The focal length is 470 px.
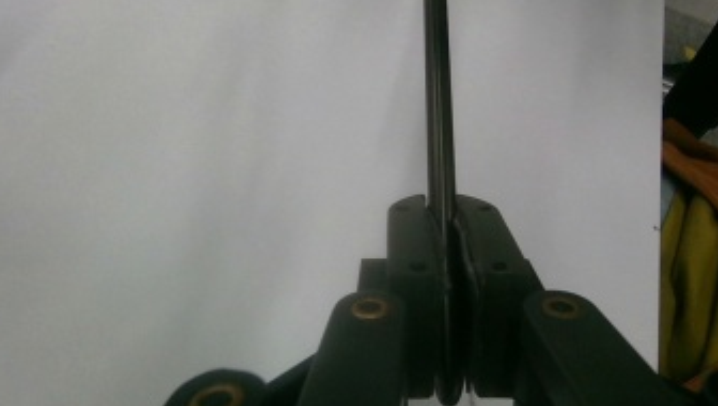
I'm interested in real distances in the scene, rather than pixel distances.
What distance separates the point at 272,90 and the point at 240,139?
0.028 metres

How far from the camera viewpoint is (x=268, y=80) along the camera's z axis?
8.03 inches

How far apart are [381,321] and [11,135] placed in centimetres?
17.2

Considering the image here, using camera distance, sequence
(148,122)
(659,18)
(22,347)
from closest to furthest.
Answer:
(22,347), (148,122), (659,18)

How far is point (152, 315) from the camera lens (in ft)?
0.507

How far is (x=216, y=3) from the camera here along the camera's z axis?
219 mm

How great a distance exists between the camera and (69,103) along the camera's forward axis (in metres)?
0.184

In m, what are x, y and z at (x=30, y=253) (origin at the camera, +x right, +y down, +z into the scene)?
(-0.105, 0.016, 0.158)

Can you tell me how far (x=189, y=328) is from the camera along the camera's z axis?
154 millimetres

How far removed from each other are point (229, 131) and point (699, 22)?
173.2 cm

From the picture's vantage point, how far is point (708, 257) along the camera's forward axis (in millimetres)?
260

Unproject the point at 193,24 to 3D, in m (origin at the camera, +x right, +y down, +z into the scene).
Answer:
(-0.073, -0.079, 0.211)

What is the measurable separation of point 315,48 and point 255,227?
0.093 metres

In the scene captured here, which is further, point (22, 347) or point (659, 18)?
point (659, 18)

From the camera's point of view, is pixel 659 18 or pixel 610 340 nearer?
pixel 610 340

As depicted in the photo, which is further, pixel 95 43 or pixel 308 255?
pixel 95 43

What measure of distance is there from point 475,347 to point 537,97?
0.603ft

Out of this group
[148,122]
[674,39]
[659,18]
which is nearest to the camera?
[148,122]

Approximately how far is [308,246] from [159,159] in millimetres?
65

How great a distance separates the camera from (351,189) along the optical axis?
0.186 m

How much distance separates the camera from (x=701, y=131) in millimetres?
480

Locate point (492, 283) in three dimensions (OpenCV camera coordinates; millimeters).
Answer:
(22, 13, 73)

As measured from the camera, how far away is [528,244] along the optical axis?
0.615ft
